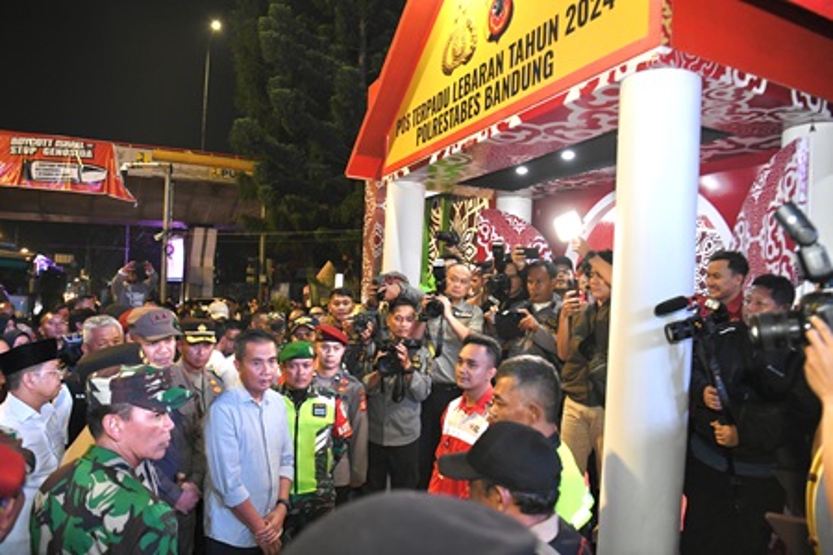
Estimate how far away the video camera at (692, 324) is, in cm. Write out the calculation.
Edges: (664, 329), (727, 309)
True size ~ 35.3 cm
Apparent size = sqrt((727 - 664)**2 + (329 - 309)**2) = 66 px
Focal length ~ 670 px
Depth = focal length * true size / apparent size = 670 * 35.3 / 66 = 358.3 cm
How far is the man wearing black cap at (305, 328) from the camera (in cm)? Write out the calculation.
Edges: (290, 328), (315, 328)
True size ~ 23.0 cm
Apparent size = 315 - 290 = 25 px
Depth = focal length * true size / apparent size = 670 * 23.0 / 25 = 616.4 cm
